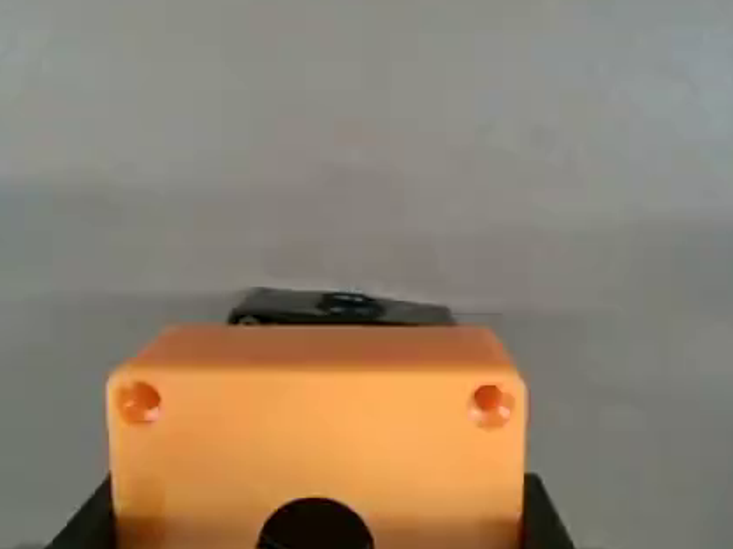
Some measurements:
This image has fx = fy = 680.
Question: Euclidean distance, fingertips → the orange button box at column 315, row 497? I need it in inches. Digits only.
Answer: 1.3

